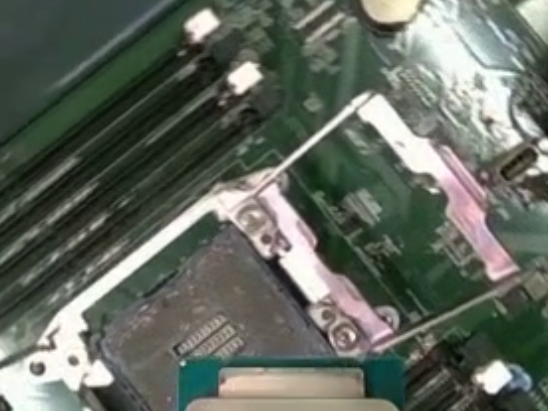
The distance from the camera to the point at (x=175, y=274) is 0.245 m.
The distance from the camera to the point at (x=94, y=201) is 0.245 m.
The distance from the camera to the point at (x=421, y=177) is 0.252 m.
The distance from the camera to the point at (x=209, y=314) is 0.246 m.
